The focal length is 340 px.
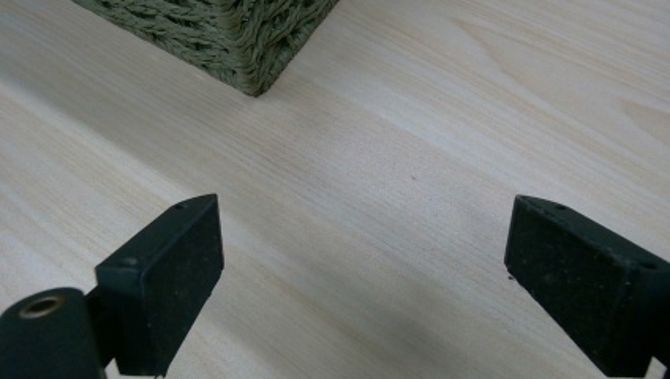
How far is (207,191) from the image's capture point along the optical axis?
14.4cm

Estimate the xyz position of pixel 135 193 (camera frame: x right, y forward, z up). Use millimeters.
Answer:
(-84, 144, -2)

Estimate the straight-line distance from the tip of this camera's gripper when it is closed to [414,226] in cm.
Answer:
3.6

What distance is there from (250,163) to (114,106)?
2.83 inches

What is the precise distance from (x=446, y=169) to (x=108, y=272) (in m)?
0.125

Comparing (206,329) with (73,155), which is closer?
(206,329)

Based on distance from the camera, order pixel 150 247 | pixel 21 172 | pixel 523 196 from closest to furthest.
pixel 150 247 < pixel 523 196 < pixel 21 172

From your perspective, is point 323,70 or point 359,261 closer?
point 359,261

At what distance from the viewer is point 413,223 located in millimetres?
138

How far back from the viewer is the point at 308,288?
0.427 ft

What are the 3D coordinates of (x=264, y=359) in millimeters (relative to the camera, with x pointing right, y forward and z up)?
(-25, 122, -61)

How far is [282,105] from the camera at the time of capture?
0.157 metres

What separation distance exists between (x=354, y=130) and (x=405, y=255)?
5.8 centimetres

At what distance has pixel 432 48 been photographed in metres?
0.167

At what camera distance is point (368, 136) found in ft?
0.497

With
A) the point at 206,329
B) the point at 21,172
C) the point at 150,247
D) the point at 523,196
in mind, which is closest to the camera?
the point at 150,247

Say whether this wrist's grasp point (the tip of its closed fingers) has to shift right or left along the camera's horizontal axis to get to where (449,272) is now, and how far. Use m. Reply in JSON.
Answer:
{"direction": "right", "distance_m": 0.035}

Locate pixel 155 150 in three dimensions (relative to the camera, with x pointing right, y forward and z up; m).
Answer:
(-0.078, 0.150, 0.017)

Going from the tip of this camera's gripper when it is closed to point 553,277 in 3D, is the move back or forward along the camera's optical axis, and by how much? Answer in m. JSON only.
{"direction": "back", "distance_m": 0.033}

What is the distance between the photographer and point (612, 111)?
0.155 metres

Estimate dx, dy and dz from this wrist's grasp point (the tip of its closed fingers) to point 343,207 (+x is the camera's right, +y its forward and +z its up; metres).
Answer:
(-0.005, 0.028, -0.001)

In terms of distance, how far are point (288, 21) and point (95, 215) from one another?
0.114 m

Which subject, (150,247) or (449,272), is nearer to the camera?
(150,247)

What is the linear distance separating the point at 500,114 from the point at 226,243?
131mm

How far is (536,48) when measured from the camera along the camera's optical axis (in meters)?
0.167

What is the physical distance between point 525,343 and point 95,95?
0.210 meters

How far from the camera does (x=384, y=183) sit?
144 mm
